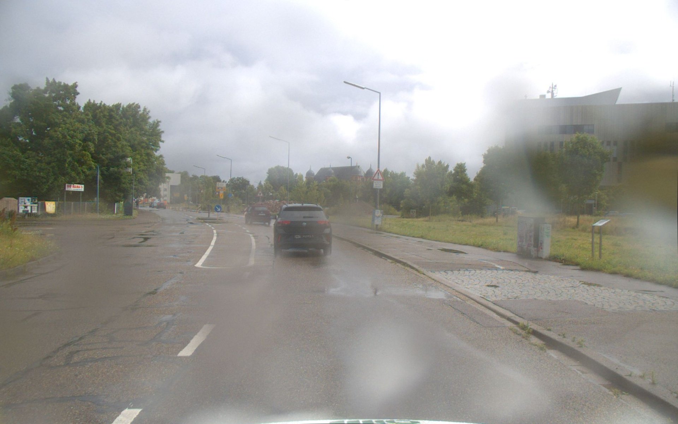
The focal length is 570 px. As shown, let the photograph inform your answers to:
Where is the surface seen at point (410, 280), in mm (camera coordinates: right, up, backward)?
(1401, -1442, -12020)

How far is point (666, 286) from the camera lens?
10870 mm

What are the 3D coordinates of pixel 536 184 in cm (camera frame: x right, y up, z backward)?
(2355, 285, -7005)

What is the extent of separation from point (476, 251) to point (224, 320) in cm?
1169

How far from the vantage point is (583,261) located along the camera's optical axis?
46.0 ft

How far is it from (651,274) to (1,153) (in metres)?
39.2

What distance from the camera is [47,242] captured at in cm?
1879

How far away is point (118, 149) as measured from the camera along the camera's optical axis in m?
50.2

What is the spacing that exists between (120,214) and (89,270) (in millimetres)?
35000

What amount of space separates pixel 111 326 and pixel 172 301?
7.05 ft

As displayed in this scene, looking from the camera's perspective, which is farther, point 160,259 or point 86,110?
point 86,110

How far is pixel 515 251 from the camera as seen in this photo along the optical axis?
17.6m

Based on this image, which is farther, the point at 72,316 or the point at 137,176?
the point at 137,176

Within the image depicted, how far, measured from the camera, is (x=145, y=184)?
6030 cm

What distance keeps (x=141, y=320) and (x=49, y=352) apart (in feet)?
5.50

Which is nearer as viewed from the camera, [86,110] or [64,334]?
[64,334]

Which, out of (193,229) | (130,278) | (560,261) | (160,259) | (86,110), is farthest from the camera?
(86,110)

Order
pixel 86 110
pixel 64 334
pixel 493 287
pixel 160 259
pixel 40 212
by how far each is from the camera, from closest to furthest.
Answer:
pixel 64 334 < pixel 493 287 < pixel 160 259 < pixel 40 212 < pixel 86 110

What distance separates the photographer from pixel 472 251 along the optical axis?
17856 mm

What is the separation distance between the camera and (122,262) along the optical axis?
15517mm

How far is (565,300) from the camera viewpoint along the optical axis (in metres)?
9.09

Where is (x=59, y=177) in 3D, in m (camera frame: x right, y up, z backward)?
(-21.25, 2.20, -42.51)

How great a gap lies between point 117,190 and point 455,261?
1690 inches
